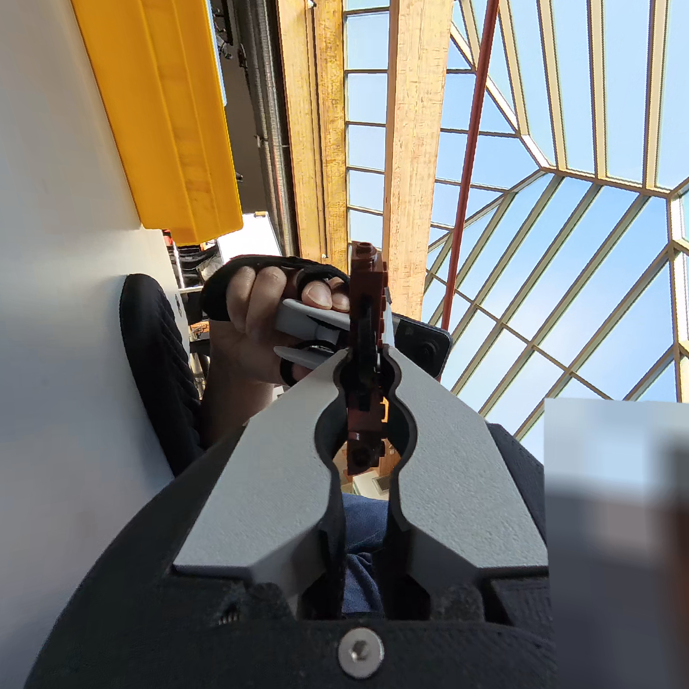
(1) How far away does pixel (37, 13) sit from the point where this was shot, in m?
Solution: Approx. 0.254 m.
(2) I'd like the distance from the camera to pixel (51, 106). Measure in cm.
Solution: Approx. 23.2 cm.
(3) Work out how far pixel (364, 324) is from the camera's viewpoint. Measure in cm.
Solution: Approx. 11.9 cm.
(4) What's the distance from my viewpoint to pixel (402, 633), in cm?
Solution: Approx. 4.7 cm.
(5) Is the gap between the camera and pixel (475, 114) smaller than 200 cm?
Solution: No.
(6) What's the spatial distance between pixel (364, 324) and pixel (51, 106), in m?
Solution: Approx. 0.227 m.
